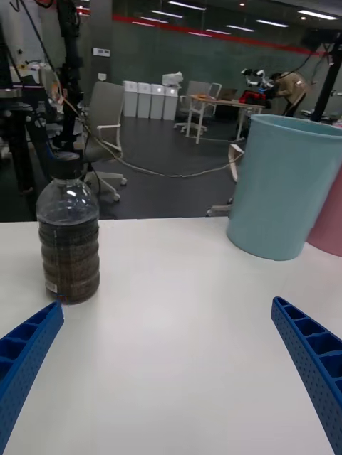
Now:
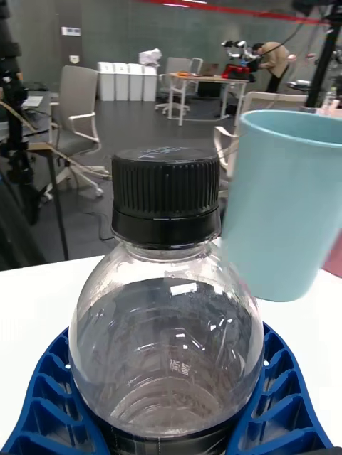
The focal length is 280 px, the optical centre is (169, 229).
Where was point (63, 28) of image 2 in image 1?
[95, 49]
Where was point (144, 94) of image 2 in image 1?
[164, 113]
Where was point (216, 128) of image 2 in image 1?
[231, 145]
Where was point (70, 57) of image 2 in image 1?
[99, 74]
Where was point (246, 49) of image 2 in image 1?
[264, 78]
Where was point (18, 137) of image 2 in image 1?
[70, 130]
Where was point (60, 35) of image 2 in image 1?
[91, 55]
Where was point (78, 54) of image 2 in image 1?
[106, 72]
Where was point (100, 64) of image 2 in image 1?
[125, 83]
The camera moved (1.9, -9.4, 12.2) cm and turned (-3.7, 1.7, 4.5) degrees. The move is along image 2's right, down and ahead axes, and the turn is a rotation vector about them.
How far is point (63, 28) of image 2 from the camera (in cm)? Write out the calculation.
Same point in image 1: (95, 49)
Lens distortion: small
Corrected for the turn = (95, 49) rotated by (3.7, -1.7, -4.5) degrees = (67, 28)
Shift in x = 67 - 63 = 4 px, too small to triangulate
Depth ≈ 512.9 cm
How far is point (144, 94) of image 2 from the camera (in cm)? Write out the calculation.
Same point in image 1: (164, 113)
Lens distortion: small
Corrected for the turn = (164, 113) rotated by (3.7, -1.7, -4.5) degrees = (145, 92)
Shift in y = 92 - 94 = -2 px, too small to triangulate
Depth ≈ 608.3 cm
